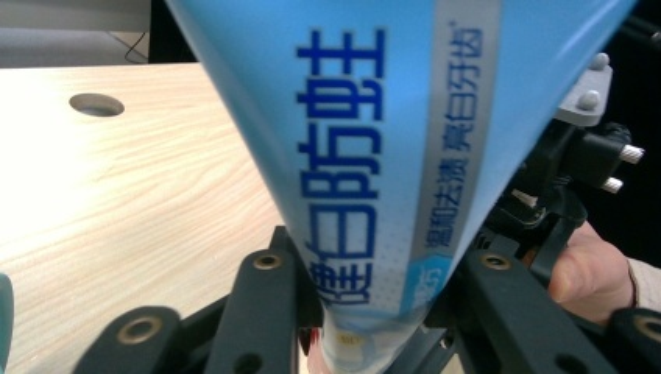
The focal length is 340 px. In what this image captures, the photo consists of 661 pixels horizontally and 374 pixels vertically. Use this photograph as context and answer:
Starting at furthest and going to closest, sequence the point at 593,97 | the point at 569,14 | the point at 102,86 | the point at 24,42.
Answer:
the point at 24,42
the point at 102,86
the point at 593,97
the point at 569,14

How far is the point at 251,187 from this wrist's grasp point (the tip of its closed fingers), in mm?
270

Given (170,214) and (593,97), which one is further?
(170,214)

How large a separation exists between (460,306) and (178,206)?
0.930 ft

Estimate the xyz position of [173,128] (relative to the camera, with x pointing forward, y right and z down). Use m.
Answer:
(0.392, -0.182, -0.068)

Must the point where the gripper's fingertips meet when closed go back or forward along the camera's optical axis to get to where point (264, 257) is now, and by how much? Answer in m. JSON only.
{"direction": "back", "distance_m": 0.037}

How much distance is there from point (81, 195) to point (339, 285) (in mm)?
289

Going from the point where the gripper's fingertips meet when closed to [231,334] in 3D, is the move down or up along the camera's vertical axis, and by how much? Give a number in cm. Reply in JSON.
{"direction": "down", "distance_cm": 1.6}

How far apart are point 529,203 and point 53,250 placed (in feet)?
0.965

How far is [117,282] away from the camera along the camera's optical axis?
9.10 inches

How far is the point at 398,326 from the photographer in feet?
0.258

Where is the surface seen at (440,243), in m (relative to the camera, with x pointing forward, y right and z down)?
(0.062, 0.020, 0.010)

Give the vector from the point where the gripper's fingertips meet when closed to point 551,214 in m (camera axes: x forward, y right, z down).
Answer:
(0.036, 0.089, 0.005)

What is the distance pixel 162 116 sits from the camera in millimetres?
402

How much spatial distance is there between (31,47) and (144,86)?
1398 millimetres

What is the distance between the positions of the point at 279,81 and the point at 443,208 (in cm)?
3.3

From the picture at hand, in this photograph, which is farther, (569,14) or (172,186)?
(172,186)

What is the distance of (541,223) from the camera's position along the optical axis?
149 millimetres

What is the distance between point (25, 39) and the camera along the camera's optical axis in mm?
1340

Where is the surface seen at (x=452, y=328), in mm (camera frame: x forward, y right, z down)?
(80, 29, 33)

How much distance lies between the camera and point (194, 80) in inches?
19.68

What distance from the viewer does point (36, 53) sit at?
1363mm

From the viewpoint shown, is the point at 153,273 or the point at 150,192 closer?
the point at 153,273

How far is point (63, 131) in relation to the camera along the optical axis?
0.319 meters

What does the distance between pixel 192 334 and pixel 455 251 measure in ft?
0.173

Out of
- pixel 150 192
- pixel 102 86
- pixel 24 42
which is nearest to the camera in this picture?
pixel 150 192

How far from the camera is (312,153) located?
0.164ft
